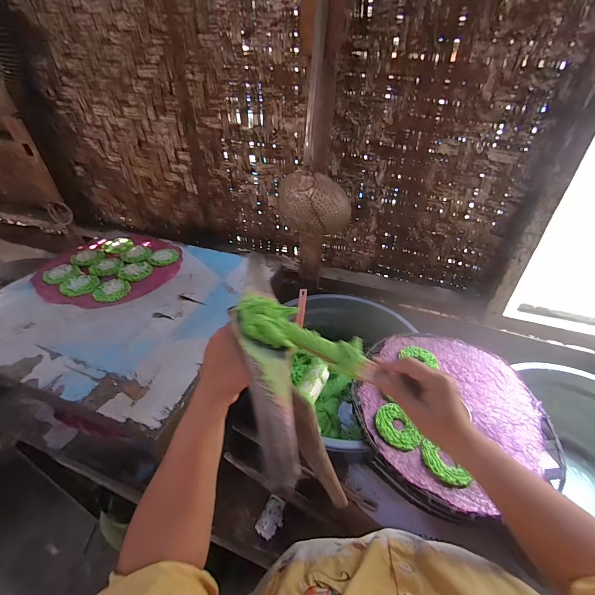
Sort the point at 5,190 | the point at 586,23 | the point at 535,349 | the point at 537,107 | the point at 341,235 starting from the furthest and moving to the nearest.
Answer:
the point at 5,190 > the point at 341,235 > the point at 535,349 > the point at 537,107 > the point at 586,23

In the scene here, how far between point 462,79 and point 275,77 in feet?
1.401

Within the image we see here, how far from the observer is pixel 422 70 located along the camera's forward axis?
2.194ft

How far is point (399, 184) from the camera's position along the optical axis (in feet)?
2.693

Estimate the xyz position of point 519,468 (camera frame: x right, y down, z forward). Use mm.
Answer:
(222, 171, 303)

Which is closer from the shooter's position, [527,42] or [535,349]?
[527,42]

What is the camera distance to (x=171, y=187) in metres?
1.035

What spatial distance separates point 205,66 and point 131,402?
0.815 m

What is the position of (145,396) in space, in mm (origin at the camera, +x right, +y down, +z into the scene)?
(-255, 166, 510)

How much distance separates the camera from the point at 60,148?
106.3 centimetres

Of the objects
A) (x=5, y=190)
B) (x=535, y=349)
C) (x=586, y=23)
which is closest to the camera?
(x=586, y=23)

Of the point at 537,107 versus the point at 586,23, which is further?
the point at 537,107

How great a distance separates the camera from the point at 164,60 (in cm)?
80.5

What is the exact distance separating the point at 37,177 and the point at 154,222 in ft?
1.388

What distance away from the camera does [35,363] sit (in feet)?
1.820

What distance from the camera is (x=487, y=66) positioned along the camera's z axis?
62.9cm

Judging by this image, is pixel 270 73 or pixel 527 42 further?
pixel 270 73

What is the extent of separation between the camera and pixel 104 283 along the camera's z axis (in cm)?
74.4

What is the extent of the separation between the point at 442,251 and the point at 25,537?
1699 mm

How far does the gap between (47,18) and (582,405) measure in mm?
1655

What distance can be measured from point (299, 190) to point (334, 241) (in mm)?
318

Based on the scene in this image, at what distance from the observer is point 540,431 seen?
1.748 feet

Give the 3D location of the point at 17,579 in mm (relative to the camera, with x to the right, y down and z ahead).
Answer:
(-939, 944, 1017)
